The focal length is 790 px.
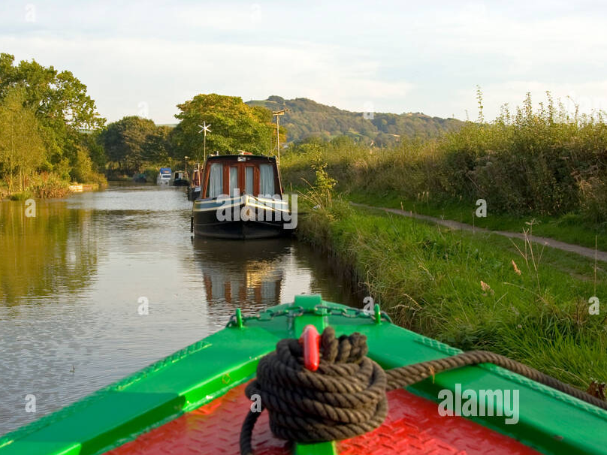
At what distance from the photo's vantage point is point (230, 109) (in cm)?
7828

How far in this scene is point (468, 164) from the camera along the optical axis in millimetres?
22577

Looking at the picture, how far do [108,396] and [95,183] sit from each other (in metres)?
76.6

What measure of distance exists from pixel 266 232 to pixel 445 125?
1145cm

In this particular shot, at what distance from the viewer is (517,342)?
653cm

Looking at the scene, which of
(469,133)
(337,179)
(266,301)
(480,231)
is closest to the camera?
(266,301)

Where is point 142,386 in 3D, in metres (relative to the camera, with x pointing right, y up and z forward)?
(-0.68, -0.67, 3.29)

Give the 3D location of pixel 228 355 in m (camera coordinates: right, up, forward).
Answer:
(-0.36, -0.61, 3.73)

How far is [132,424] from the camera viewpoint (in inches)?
116

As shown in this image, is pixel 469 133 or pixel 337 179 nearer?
pixel 469 133

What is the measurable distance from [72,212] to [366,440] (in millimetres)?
34011

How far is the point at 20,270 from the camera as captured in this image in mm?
15778

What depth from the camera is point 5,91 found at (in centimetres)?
5957

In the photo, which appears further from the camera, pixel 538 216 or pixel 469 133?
pixel 469 133

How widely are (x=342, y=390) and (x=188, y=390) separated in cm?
107

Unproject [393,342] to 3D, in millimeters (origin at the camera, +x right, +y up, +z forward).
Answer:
(458, -587, 4050)

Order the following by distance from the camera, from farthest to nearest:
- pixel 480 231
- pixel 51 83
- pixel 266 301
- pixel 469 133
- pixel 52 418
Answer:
pixel 51 83 > pixel 469 133 > pixel 480 231 > pixel 266 301 > pixel 52 418

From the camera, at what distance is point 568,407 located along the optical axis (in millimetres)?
3254

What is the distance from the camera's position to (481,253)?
1169 centimetres

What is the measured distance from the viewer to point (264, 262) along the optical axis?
18.0 m

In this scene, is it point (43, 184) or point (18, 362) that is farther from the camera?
point (43, 184)

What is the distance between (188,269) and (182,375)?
43.1 ft

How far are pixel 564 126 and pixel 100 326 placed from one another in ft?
41.9
